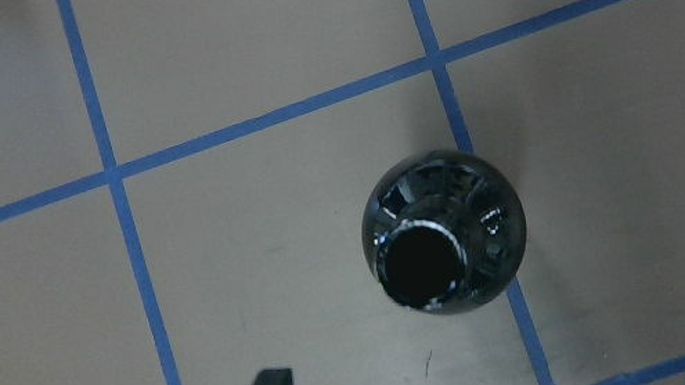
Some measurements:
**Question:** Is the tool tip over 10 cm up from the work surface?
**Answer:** Yes

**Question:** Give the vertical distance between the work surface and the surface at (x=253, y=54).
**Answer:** 0.0 cm

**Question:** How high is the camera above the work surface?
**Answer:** 43.2 cm

